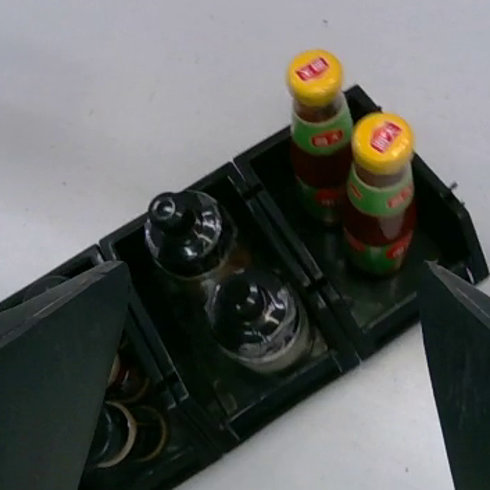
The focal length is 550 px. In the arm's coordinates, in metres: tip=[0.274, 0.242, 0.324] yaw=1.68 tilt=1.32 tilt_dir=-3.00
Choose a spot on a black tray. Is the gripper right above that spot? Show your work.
Black tray: at (369, 322)
Going straight down, the gripper lands at: (341, 401)
Gap right in the image: about 0.026 m
Gap up in the image: about 0.051 m
Image right, in the arm's axes = (cos(yaw), sin(yaw)) = (cos(1.68), sin(1.68)) = (-0.109, 0.994)
Image up, in the arm's axes = (-sin(yaw), cos(yaw)) = (-0.994, -0.109)
Move = gap right * image right + gap up * image up = 0.026 * (-0.109, 0.994) + 0.051 * (-0.994, -0.109) = (-0.054, 0.020) m
Goal = tip + move = (0.274, 0.242) + (-0.054, 0.020) = (0.220, 0.262) m
Distance to move = sqrt((-0.054)^2 + 0.020^2) = 0.058 m
Lined up (within 0.02 m)? 0.058 >= 0.02, so no
